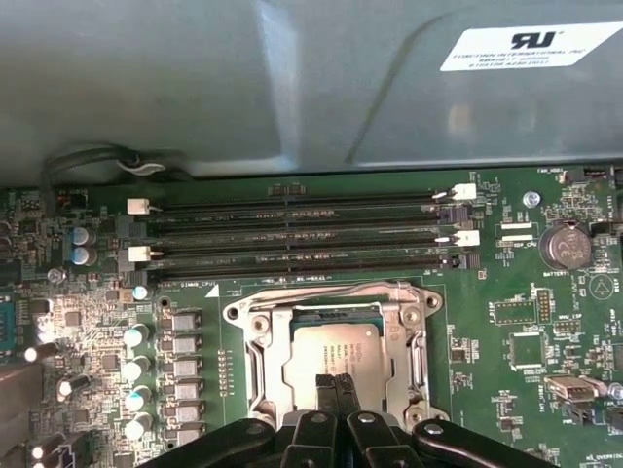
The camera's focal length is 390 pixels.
| depth reading for pixel <483, 346> | 18.3 cm |
| pixel <573, 101> compared to pixel <276, 208>, nearer | Pixel <573, 101> |
| camera range to pixel <310, 280> | 18.0 cm |
